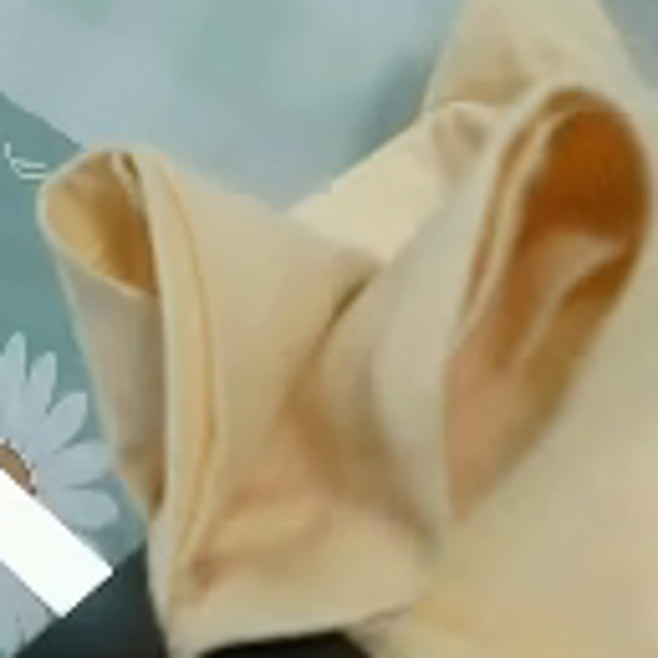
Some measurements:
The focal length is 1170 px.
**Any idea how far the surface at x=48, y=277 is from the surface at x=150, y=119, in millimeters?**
About 73 mm.

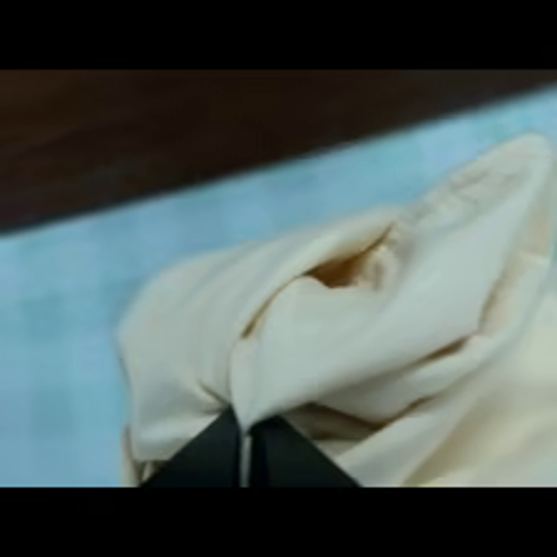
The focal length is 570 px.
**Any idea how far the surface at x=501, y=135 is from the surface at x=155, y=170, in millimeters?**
About 272 mm.

